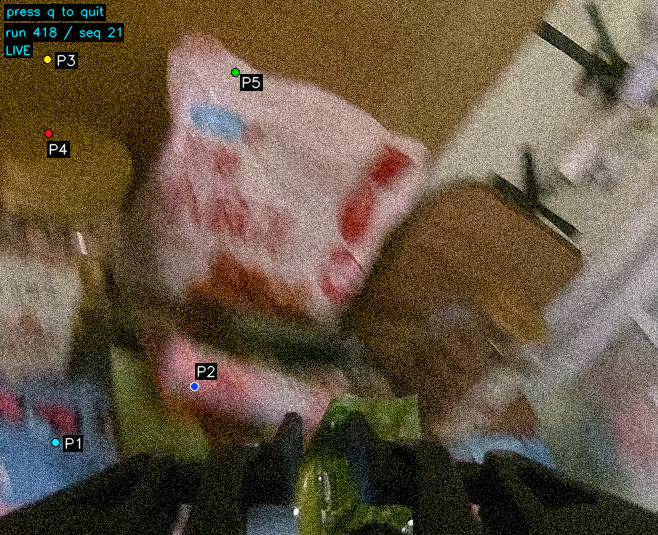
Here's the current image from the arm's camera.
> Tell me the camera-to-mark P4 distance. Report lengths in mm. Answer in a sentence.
Mark P4 lies at roughly 201 millimetres from the camera.
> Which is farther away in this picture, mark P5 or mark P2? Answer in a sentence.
Out of mark P5 and mark P2, the one further from the camera is mark P5.
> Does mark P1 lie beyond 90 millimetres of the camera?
Yes
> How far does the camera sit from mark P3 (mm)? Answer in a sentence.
The depth of mark P3 is 216 millimetres.
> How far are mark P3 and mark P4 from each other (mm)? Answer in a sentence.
In the real scene, mark P3 and mark P4 are separated by 70 millimetres, point to point.
